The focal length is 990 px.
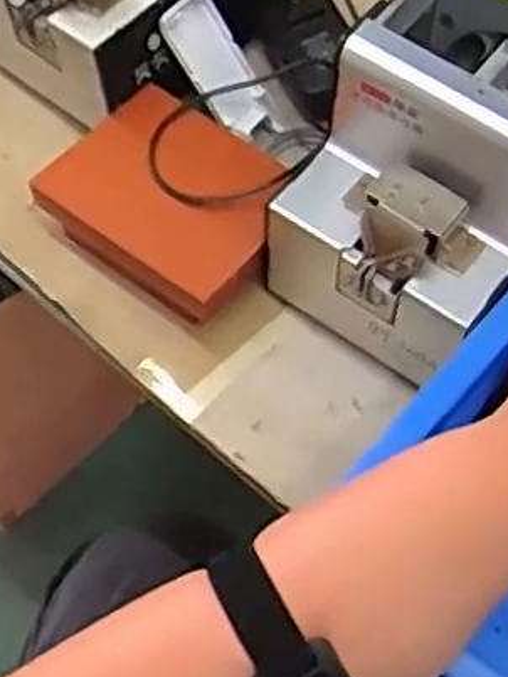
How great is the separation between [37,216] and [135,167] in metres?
0.072

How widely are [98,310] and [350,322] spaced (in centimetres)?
14.7

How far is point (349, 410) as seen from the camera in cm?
54.2

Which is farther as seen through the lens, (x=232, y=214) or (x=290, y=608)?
(x=232, y=214)

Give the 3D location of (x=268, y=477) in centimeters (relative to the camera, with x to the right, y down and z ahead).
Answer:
(0.8, 7.3, 51.5)

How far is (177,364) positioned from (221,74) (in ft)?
0.603

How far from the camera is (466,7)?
53.6cm

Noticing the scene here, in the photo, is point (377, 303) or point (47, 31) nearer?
point (377, 303)

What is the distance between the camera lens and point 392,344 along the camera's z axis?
53.0 centimetres

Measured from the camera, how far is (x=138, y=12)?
22.91 inches

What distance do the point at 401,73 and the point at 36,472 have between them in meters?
0.867

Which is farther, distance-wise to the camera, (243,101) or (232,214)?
(243,101)

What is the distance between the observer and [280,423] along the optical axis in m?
0.537

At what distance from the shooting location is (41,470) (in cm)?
123.5

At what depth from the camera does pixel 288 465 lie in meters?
0.520

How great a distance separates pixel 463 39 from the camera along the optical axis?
0.551 m

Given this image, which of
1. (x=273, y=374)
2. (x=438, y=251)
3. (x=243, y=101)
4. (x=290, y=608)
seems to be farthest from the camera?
(x=243, y=101)

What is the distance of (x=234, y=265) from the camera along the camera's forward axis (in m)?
0.546

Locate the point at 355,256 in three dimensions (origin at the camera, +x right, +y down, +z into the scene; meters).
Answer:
(0.052, -0.042, 0.507)

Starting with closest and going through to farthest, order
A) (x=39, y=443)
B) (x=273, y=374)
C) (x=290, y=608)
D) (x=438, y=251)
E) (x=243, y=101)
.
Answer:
(x=290, y=608) < (x=438, y=251) < (x=273, y=374) < (x=243, y=101) < (x=39, y=443)

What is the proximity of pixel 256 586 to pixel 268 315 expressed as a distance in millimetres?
231

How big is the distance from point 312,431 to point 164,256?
4.98 inches

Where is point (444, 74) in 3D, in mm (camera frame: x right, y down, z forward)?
(92, -126, 478)
